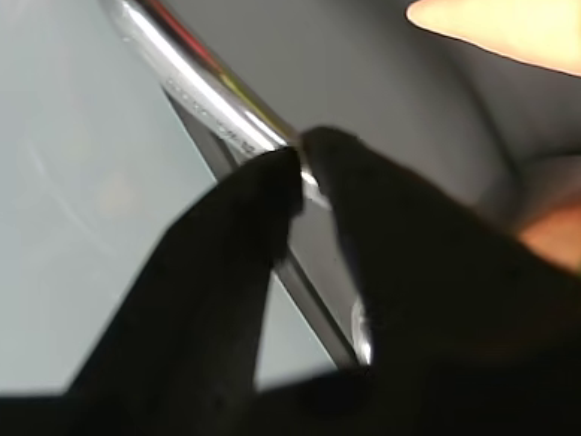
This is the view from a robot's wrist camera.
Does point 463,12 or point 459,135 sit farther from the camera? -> point 459,135
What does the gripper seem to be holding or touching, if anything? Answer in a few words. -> A shiny silver metal bar
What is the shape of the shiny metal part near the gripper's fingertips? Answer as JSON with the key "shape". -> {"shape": "long rounded bar"}
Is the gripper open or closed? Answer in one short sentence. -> The gripper is closed or nearly closed, with its fingertips together.
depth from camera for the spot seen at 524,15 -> 21.8 cm
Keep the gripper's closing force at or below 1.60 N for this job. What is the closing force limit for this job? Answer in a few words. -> 1.60 N
